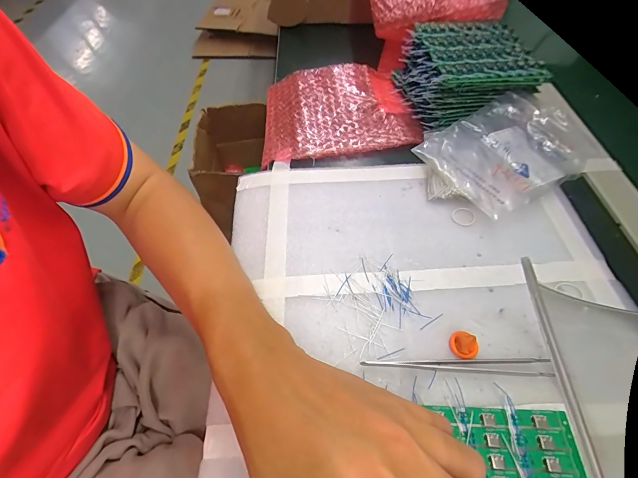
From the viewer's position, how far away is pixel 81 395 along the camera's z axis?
0.28 metres

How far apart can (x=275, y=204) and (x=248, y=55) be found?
2.25 m

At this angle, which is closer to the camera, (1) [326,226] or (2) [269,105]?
(1) [326,226]

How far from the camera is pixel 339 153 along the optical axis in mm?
401

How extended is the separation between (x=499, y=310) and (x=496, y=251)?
0.187ft

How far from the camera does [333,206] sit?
13.40 inches

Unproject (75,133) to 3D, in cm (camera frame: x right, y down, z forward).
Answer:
(-17.6, -7.7, 24.2)

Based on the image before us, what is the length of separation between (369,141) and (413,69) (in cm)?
12.4

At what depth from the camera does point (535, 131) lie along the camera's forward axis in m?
0.36

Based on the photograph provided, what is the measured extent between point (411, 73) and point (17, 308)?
0.47 metres

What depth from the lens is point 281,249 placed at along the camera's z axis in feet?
1.02

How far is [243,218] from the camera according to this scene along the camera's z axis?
1.110 ft

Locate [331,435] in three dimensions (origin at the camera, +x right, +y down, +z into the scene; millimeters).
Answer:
(6, 92, 157)

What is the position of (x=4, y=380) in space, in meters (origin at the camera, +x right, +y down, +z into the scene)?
(-0.204, 0.092, 0.216)

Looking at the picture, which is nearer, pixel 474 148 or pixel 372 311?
pixel 372 311

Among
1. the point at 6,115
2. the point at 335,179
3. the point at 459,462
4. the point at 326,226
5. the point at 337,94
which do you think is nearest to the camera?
the point at 459,462

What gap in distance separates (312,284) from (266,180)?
13.9 cm

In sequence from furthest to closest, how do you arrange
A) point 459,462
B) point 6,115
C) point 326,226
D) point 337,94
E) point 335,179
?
point 337,94 > point 335,179 > point 326,226 > point 6,115 > point 459,462

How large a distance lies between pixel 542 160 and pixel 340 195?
0.21m

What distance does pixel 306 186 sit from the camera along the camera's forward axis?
0.36 meters

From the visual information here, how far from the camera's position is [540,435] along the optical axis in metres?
0.22

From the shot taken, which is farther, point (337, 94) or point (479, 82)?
point (337, 94)

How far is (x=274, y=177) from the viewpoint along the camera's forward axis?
36.7cm
